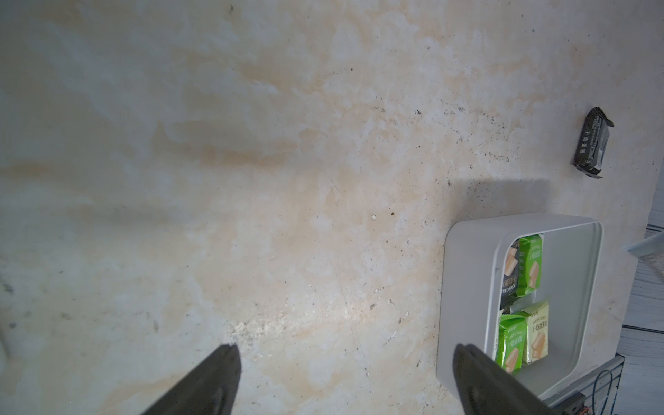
### is the robot hand on the right or left of the black packet at pixel (591, 147) in this shot?
Left.

### Does the green packet at pixel (513, 329) lie to the left of the gripper? Write 1 for yes and 0 for no.
0

### Assuming the black packet at pixel (591, 147) stays put, should the green packet at pixel (513, 329) be carried down or up in the picture to reach it?
Up.

